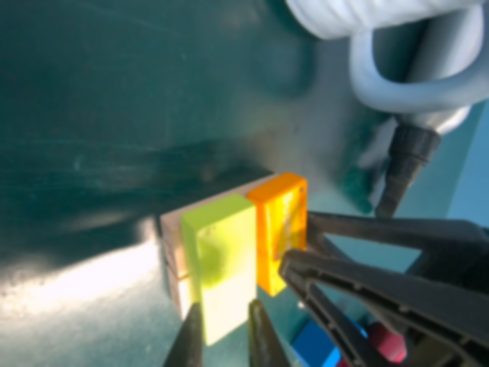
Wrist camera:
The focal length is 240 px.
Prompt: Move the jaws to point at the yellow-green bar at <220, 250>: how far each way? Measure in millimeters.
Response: 1 to the left, 18 up

